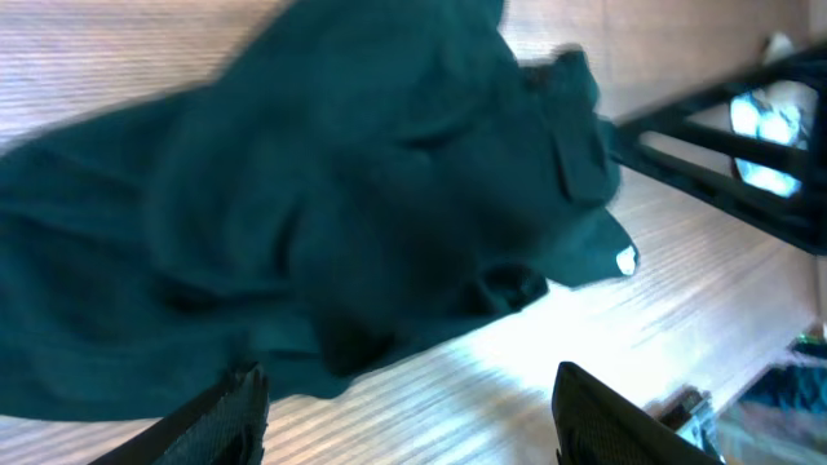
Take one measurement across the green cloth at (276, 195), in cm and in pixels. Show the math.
Physical span ≈ 18.7 cm
Edge pixels: (224, 73), (353, 377)
Span in the image = sqrt((353 - 224)^2 + (377 - 73)^2) = 330 px
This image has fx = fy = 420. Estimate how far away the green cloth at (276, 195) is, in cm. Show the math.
Depth = focal length * physical span / span in the image = 420 * 18.7 / 330 = 23.8 cm
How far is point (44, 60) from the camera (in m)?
0.184
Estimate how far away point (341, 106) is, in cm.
23.8
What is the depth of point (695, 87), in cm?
45.5
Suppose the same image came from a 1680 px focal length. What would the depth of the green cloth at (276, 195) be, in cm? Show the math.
Depth = focal length * physical span / span in the image = 1680 * 18.7 / 330 = 95.2 cm
